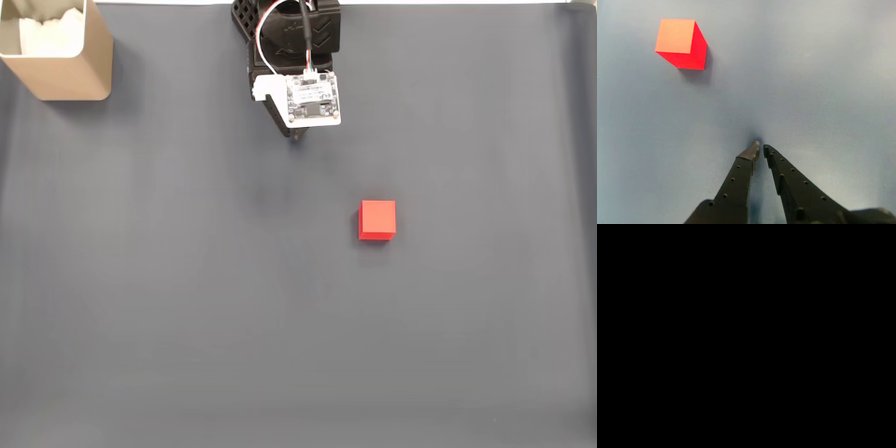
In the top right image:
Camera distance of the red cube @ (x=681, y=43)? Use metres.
approximately 0.119 m
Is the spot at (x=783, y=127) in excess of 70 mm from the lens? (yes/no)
yes
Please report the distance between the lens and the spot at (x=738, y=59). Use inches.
approximately 5.8 in
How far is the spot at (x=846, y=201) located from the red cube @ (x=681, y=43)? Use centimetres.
approximately 24.3 cm
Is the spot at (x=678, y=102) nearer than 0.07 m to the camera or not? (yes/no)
no
